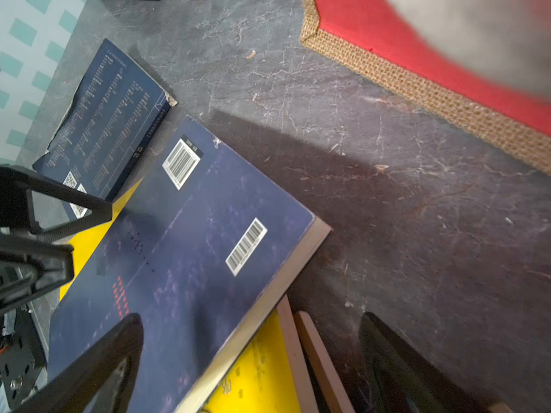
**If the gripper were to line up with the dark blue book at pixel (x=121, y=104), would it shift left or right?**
Left

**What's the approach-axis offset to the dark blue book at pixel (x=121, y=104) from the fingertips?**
About 0.220 m

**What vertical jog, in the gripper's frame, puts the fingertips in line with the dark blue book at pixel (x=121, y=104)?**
Up 0.062 m

